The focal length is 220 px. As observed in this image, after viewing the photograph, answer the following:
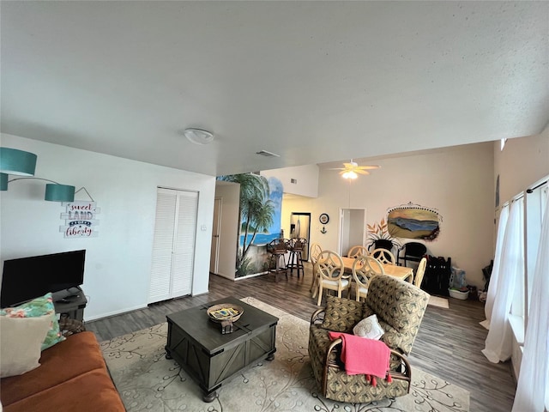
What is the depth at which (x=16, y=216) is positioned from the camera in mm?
2607

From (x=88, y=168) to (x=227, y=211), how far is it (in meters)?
3.28

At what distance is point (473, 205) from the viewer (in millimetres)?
5566

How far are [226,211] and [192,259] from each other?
72.8 inches

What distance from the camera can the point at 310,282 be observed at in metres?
5.91

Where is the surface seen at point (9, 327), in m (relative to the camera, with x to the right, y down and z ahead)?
(-1.81, 0.83, 1.49)

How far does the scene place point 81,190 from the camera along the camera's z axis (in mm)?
3074

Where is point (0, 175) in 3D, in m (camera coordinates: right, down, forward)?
(-2.72, -0.30, 2.17)

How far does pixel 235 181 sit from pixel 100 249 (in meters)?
3.10

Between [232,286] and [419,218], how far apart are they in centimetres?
547

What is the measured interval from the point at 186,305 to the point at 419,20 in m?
4.57

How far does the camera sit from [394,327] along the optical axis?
209 cm

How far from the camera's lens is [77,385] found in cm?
146

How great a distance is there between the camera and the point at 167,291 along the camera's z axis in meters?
4.15

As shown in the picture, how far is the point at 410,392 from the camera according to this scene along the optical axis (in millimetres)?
2145

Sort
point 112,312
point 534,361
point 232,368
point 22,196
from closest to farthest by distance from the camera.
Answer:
1. point 534,361
2. point 232,368
3. point 22,196
4. point 112,312

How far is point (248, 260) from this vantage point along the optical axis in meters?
6.02

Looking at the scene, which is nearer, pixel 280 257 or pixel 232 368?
pixel 232 368

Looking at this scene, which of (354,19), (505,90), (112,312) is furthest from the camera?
(112,312)

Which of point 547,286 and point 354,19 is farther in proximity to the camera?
point 547,286

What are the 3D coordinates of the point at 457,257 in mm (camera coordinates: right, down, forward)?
(4773, 1330, 5715)

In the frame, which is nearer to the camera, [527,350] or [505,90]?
[505,90]

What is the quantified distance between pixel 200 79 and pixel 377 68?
1.00 m
